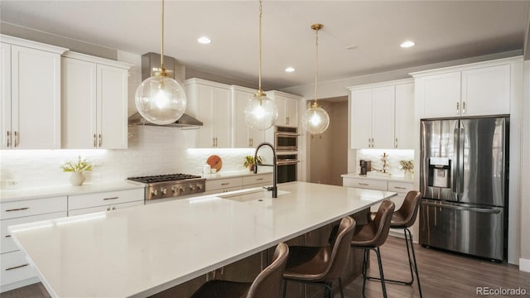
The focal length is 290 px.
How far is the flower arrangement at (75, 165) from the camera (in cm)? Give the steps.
Opposite edges: (61, 166), (93, 166)
True size ≈ 37.9 cm
Size in the image = 93 - 61 = 32 px
Depth = focal length · true size / size in the image = 290 · 37.9 / 32 = 343.5 cm
